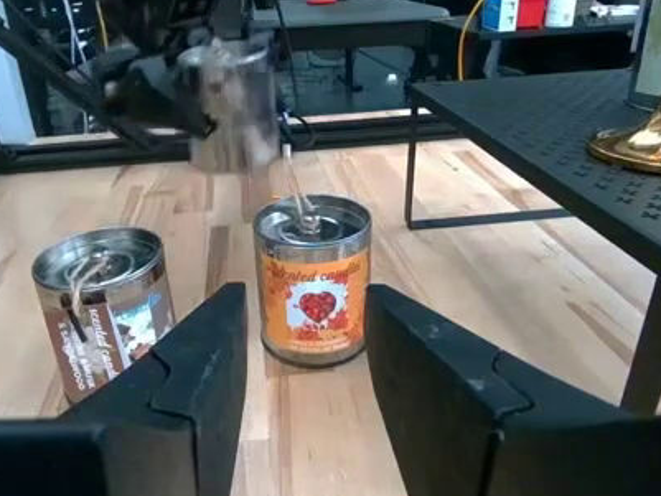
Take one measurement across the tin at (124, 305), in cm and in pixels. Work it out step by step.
Real size ≈ 7.0 cm
Endpoints: (46, 327), (168, 293)
Size in the image = sqrt((168 - 46)^2 + (327 - 293)^2) = 127 px
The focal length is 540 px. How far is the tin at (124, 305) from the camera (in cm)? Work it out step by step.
Depth = focal length * real size / size in the image = 540 * 7.0 / 127 = 29.8 cm
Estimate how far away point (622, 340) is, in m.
0.36
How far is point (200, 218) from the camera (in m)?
0.59
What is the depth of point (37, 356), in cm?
38.4
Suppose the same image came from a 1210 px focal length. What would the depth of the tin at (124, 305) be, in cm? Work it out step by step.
Depth = focal length * real size / size in the image = 1210 * 7.0 / 127 = 66.7 cm
